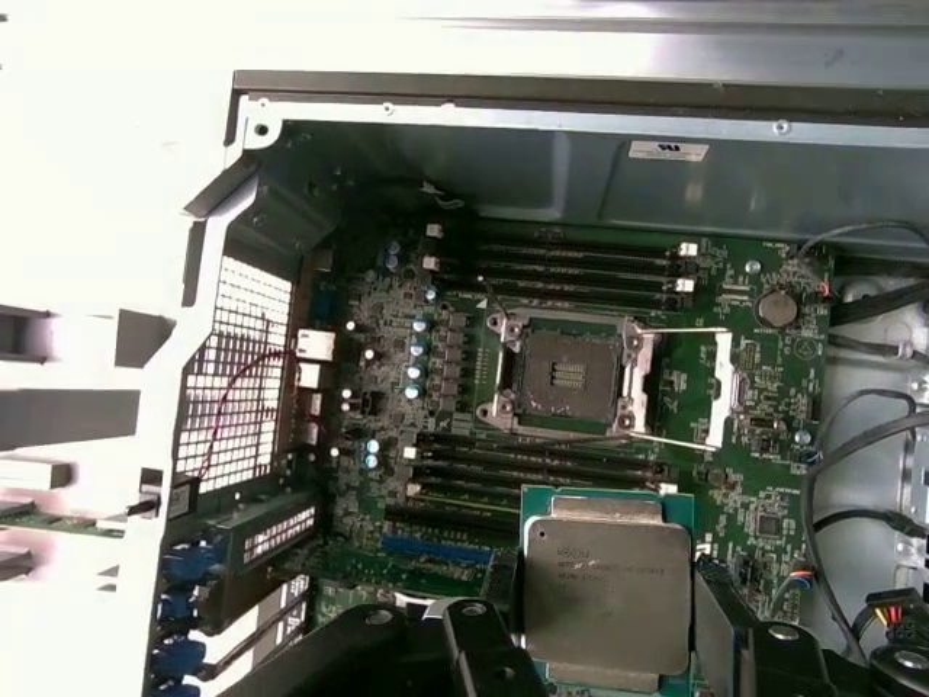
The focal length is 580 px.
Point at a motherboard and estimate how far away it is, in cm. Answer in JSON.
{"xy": [511, 356], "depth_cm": 35.8}
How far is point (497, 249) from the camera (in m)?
0.362
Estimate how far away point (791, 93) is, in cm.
19.5
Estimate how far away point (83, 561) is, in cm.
41.7
